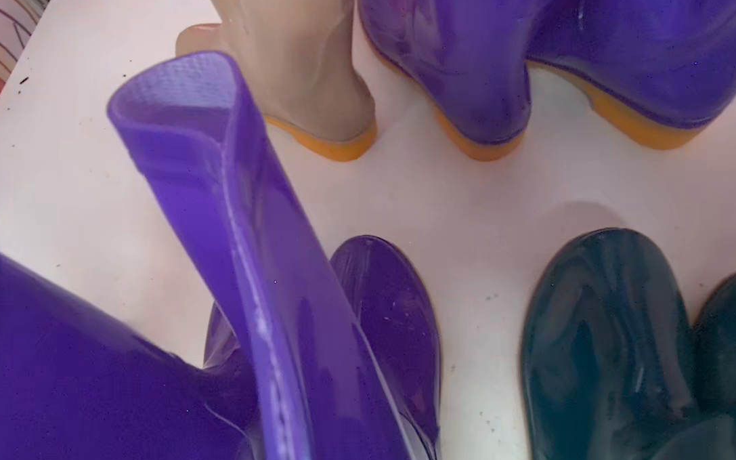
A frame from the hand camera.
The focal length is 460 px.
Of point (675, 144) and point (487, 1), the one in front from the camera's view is point (487, 1).
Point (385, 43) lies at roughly 42.9 cm from the camera.
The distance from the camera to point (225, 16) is 34.7 cm.
